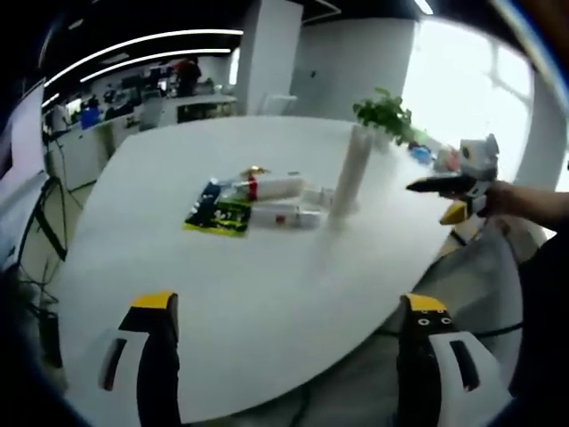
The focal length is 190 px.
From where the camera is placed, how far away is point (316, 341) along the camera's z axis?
186mm

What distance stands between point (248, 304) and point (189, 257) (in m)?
0.116

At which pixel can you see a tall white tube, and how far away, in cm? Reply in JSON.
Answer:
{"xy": [349, 176], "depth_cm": 28.6}

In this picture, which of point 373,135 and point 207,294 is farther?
point 373,135

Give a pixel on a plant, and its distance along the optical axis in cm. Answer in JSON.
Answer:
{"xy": [384, 114], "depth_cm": 81.7}

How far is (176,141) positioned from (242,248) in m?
0.615

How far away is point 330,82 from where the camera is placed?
2.595 metres

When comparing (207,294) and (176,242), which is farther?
(176,242)

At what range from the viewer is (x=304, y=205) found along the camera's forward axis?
1.302ft

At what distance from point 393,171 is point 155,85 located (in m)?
5.131

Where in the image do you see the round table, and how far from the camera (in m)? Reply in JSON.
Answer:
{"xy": [267, 294], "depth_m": 0.231}

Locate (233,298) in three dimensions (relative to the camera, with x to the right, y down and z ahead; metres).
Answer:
(-0.071, 0.109, 0.218)

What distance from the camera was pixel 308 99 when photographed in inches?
121.69

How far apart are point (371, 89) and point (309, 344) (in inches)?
117.12

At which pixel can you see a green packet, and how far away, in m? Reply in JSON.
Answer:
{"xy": [220, 217], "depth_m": 0.326}

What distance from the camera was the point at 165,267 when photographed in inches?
9.03

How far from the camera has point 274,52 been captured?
6.814 feet

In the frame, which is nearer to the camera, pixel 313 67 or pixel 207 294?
pixel 207 294

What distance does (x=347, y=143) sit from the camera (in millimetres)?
855

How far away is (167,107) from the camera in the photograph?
5.238 ft

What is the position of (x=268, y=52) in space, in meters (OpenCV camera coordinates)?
(-0.298, -2.370, 2.051)
